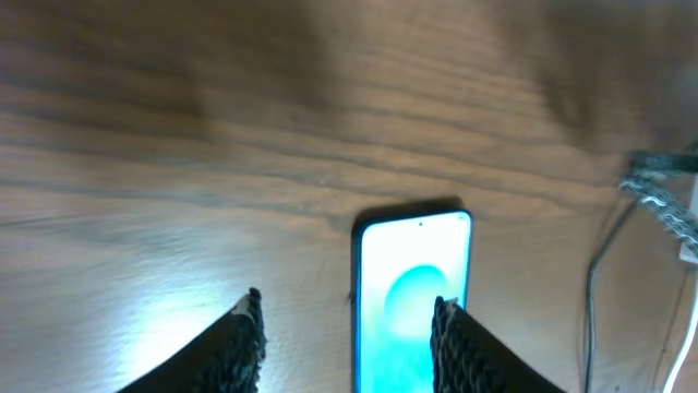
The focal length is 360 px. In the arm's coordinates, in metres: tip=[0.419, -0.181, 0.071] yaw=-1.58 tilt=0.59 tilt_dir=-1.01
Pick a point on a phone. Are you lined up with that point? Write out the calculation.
Phone: at (412, 245)
Where the gripper would land: (267, 247)
Error right in the picture ≈ 0.077 m
Error up in the picture ≈ -0.007 m
Picture right, in the arm's axes = (cos(yaw), sin(yaw)) = (cos(-1.58), sin(-1.58)) = (-0.009, -1.000)
Picture up, in the arm's axes = (-sin(yaw), cos(yaw)) = (1.000, -0.009)
Move = error right × picture right + error up × picture up = 0.077 × (-0.009, -1.000) + (-0.007) × (1.000, -0.009) = (-0.008, -0.077) m
Goal = tip + move = (0.419, -0.181) + (-0.008, -0.077) = (0.411, -0.258) m
Distance to move = √((-0.008)² + (-0.077)²) = 0.077 m
Lined up (within 0.02 m)? 0.077 ≥ 0.02, so no
